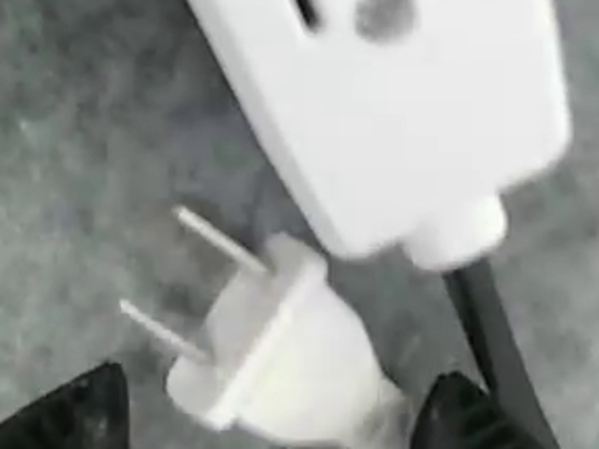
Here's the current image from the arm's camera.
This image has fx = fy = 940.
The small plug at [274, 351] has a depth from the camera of 108 millimeters.
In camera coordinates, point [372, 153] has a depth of 91 millimeters.
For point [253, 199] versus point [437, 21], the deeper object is point [253, 199].
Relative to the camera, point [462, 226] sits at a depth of 99 millimeters.
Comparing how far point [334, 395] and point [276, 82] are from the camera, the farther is point [334, 395].
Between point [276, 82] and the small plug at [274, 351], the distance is 35 millimeters.
